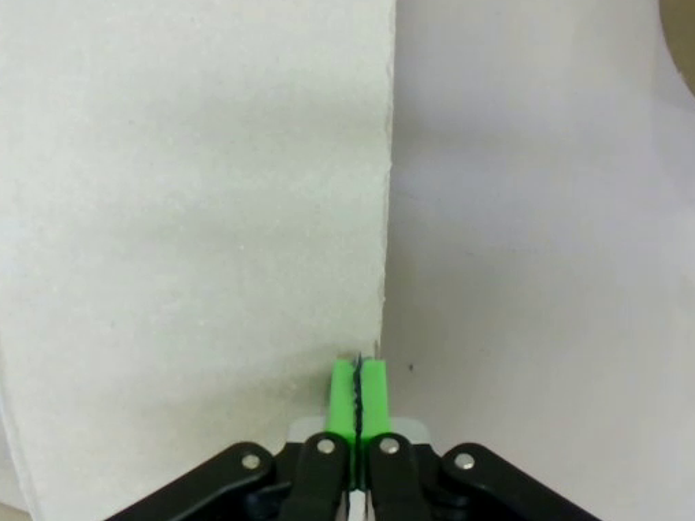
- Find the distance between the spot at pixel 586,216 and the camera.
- 20.6 cm
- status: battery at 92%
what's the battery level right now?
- it's at 92%
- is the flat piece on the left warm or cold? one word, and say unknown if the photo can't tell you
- unknown
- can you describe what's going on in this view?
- a gripper with black arms and bright green tips is at the bottom, with its tips closed together. a pale, flat piece with a straight edge fills much of the left side, and a smooth whitish surface is on the right. a bit of something brown with a curved edge shows in the top right corner.
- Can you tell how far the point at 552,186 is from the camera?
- 20.4 cm
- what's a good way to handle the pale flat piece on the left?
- gently, by its edge
